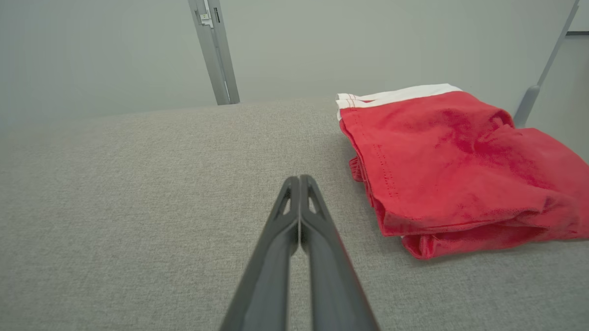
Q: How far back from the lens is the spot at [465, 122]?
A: About 8.2 inches.
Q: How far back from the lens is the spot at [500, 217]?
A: About 6.1 inches.
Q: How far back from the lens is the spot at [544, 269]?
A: About 6.8 inches.
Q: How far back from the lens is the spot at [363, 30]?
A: About 23.1 inches.
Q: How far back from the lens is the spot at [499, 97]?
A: About 29.5 inches.
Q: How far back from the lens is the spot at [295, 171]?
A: About 10.2 inches.
